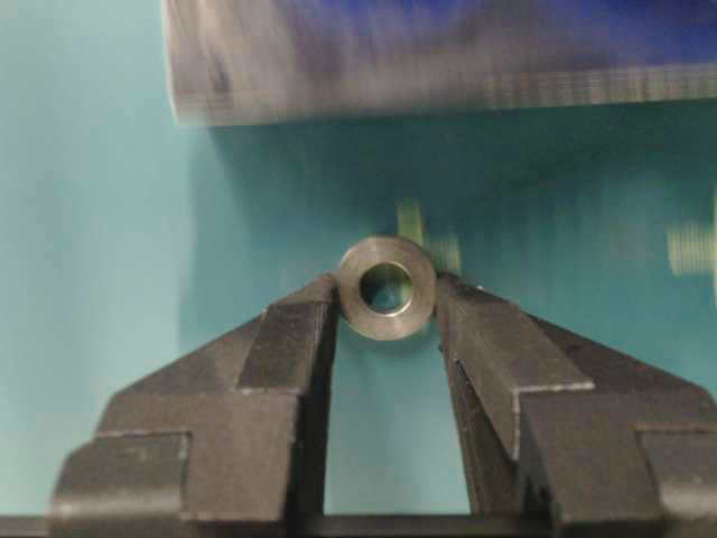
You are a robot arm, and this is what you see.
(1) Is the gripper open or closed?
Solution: Closed on a small ring.
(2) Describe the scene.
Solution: Two dark gripper fingers reach in from the bottom and meet a small silver metal ring between their tips. Below them is a teal surface with some pale yellow-green markings. A blurry silver and blue object lies along the top of the view.
(3) does the camera sit more than 2 inches from the spot at column 489, row 511
Answer in JSON.
Solution: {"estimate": true}
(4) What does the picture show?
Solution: A dark two-fingered gripper with a small metal ring between its fingertips, above a teal surface.
(5) Find the real distance, not the image one, between the washer at pixel column 389, row 323 and the spot at column 334, row 324. Answer in inches. Answer in JSON.
Solution: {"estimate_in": 0.6}
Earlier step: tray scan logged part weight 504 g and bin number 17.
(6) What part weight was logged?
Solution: The logged part weight was 504 g.
(7) Work out how far the washer at pixel column 389, row 323 is from the camera's viewpoint. Answer in inches. Answer in JSON.
Solution: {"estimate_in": 6.2}
